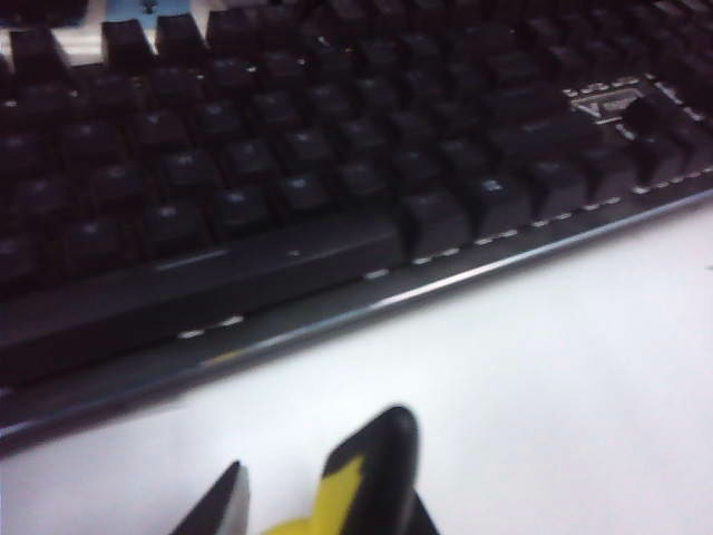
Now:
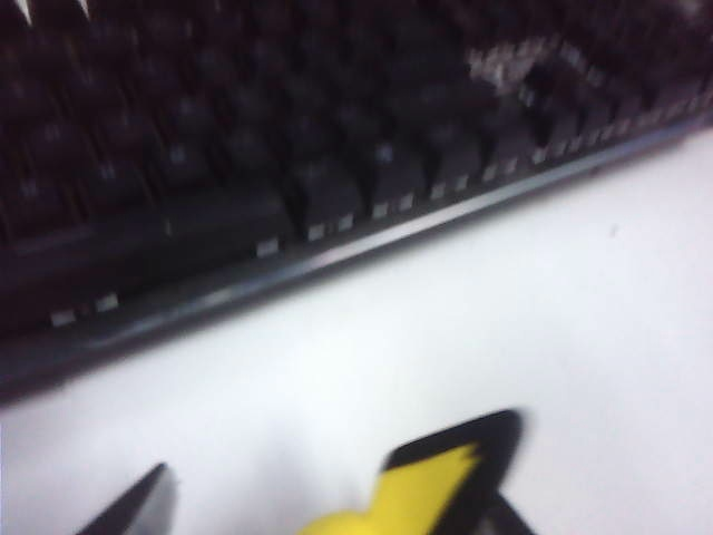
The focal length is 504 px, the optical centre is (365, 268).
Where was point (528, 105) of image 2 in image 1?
[631, 139]
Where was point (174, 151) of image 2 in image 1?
[293, 177]
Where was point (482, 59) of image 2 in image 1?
[580, 94]
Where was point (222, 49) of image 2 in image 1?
[333, 83]
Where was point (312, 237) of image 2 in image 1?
[419, 262]
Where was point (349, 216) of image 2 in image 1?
[456, 243]
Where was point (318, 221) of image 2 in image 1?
[426, 247]
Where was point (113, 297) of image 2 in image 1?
[238, 314]
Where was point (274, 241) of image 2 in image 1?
[384, 265]
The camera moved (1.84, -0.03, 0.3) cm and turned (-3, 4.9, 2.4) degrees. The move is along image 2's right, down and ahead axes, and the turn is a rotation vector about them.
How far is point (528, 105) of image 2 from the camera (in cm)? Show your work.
In image 1: (631, 139)
Lens distortion: small
Without the rotation = (631, 139) rotated by (3, -4.9, -2.4) degrees = (576, 106)
Shift in x = 576 - 528 = 48 px
Pixels from centre = 576 - 365 = 211 px
Depth = (focal length * move right - pixels from centre * move ahead) / shift = (504 * 1.84 - 211 * 0.3) / 48 = (927.36 - 63.3) / 48 = 864.06 / 48 = 18.0 cm
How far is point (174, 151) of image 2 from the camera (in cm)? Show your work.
In image 1: (293, 177)
Lens distortion: small
Without the rotation = (293, 177) rotated by (3, -4.9, -2.4) degrees = (243, 152)
Shift in x = 243 - 174 = 69 px
Pixels from centre = 243 - 365 = -122 px
Depth = (focal length * move right - pixels from centre * move ahead) / shift = (504 * 1.84 - (-122) * 0.3) / 69 = (927.36 - (-36.6)) / 69 = 963.96 / 69 = 14.0 cm
